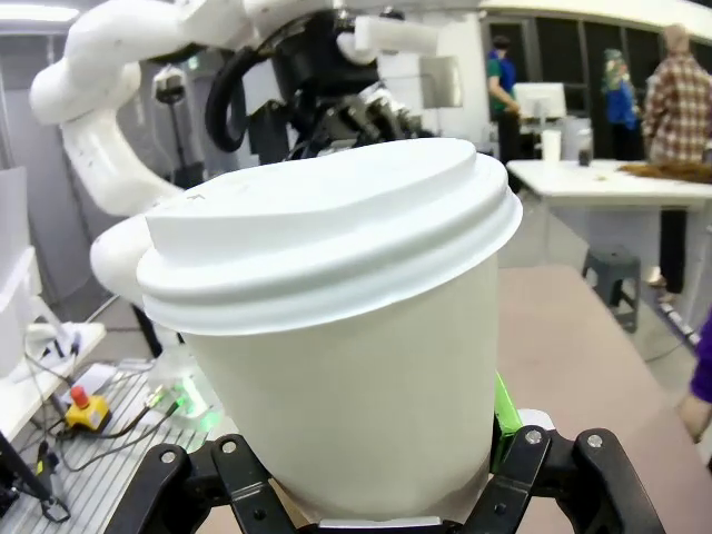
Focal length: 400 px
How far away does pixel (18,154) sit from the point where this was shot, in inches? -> Depth: 87.0 in.
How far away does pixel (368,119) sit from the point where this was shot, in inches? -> I'd say 14.2 in.
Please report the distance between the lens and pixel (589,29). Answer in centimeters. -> Roughly 463.2 cm from the viewpoint.
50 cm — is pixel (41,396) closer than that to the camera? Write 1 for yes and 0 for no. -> 0
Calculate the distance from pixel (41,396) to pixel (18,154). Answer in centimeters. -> They're about 272.3 cm apart.
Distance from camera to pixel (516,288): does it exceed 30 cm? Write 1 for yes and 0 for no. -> 1
